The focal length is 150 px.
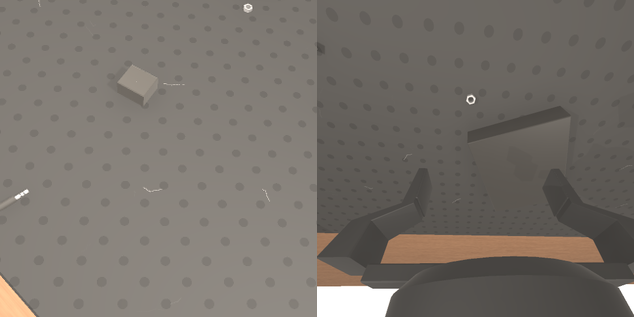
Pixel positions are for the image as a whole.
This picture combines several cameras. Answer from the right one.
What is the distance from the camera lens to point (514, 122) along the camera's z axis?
0.189 m

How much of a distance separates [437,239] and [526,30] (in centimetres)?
208.6

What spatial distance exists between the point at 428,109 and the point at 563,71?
156 mm

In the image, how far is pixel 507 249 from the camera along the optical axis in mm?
2116

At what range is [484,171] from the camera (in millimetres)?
217

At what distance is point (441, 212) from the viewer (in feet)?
1.108

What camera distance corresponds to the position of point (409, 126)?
202 millimetres

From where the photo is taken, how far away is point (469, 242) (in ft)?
6.338

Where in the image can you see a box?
(520, 156)

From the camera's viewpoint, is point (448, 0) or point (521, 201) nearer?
point (448, 0)

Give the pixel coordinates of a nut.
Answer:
(472, 96)

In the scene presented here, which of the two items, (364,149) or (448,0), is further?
(364,149)

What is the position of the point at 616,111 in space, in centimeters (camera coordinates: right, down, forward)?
(17.8, -5.9, 19.4)

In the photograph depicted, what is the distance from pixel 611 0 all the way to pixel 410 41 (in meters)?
0.177

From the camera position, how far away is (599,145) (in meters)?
0.228

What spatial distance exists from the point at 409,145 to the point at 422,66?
10.8cm

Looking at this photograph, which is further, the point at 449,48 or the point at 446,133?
the point at 446,133

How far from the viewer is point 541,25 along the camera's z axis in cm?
13.9

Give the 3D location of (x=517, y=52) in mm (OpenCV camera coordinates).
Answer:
(42, -105, 152)
